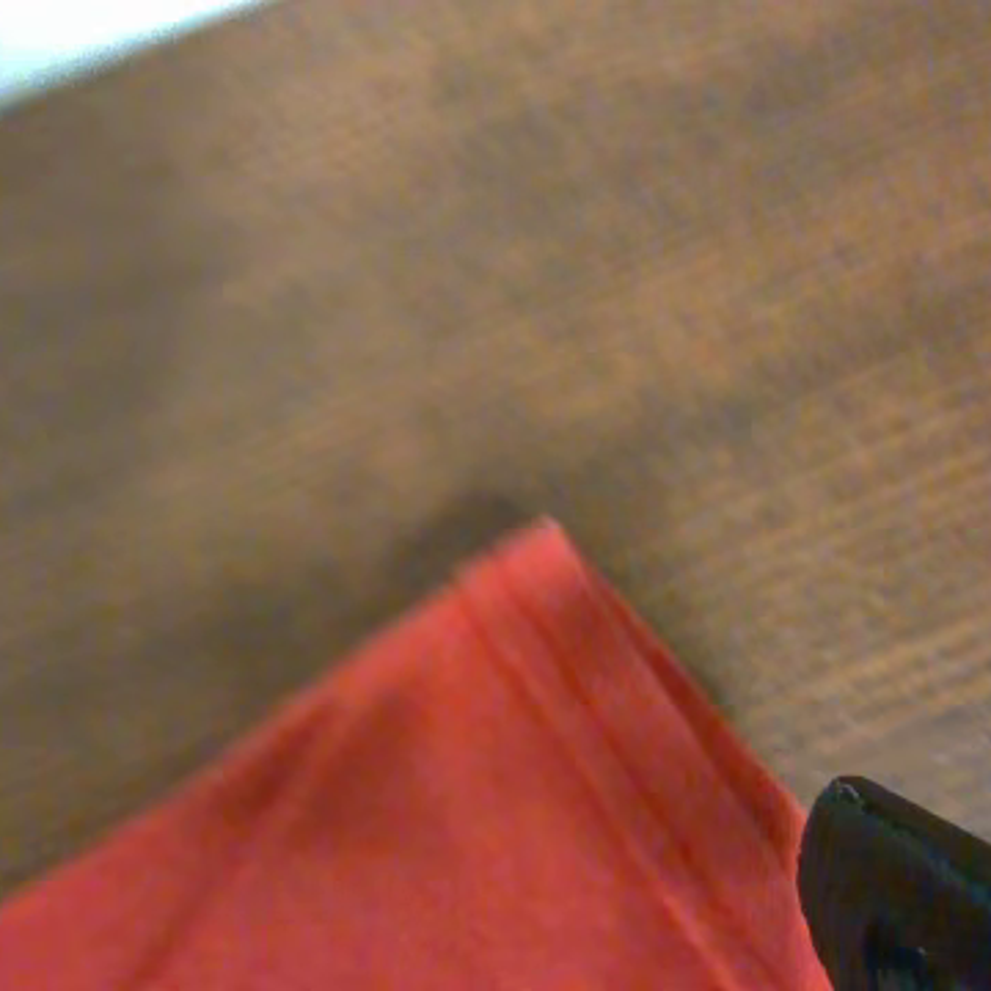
(1) How far should the end effector advance along its axis to be level with the cloth @ 499,821, in centimeters?
Solution: 1.2 cm
(2) The cloth @ 499,821 - right of the hand or not? Write 1 for yes and 0 for no.
Solution: 1
